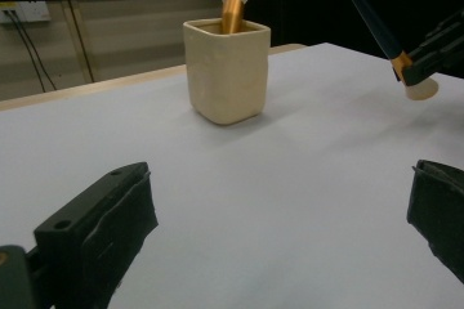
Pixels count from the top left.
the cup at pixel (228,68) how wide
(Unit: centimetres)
Best guess: 9.5 cm.
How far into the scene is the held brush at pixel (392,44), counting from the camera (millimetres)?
Maybe 302 mm.
